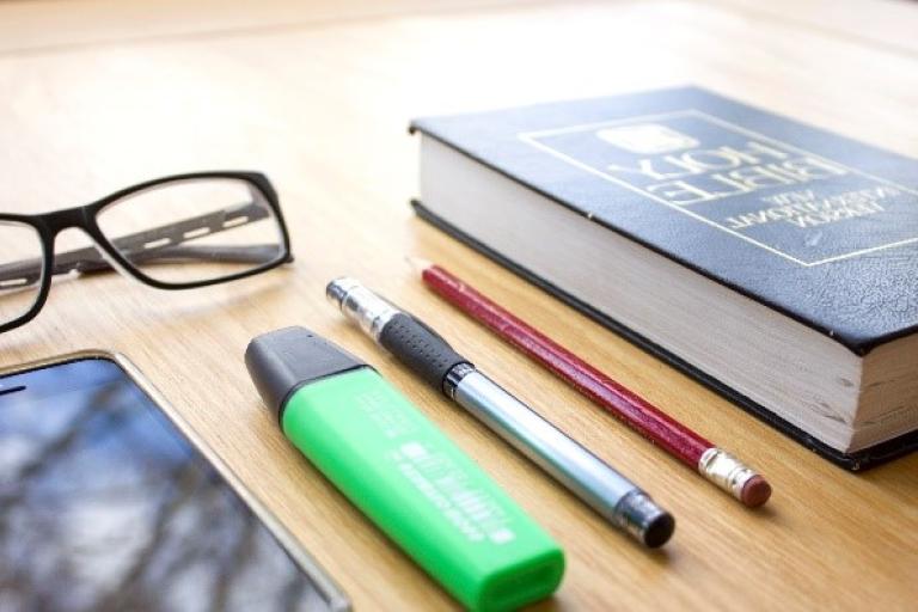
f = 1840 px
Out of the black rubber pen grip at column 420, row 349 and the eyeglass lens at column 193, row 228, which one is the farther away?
eyeglass lens
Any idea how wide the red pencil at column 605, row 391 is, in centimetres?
0.7
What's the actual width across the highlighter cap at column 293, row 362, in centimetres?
2.8
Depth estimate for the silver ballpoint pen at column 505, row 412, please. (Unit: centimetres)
45.2
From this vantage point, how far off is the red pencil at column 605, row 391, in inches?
18.6
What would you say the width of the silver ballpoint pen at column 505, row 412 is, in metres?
0.009
